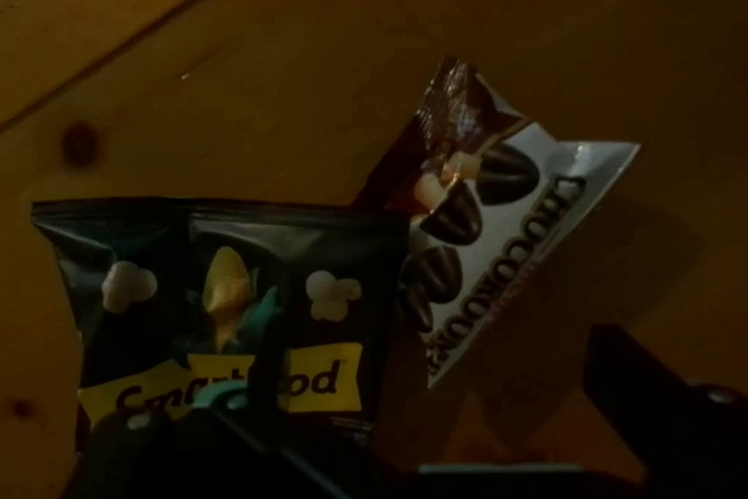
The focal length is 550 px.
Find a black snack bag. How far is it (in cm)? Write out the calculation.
Position in the image: (187, 270)
Opposite edges: (75, 323), (389, 318)
Span in the image = sqrt((389 - 75)^2 + (323 - 318)^2) = 314 px
True span ≈ 10.7 cm
Distance from the camera = focal length * true span / span in the image = 550 * 10.7 / 314 = 18.7 cm
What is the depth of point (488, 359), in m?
0.222
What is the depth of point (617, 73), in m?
0.197
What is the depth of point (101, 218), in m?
0.185
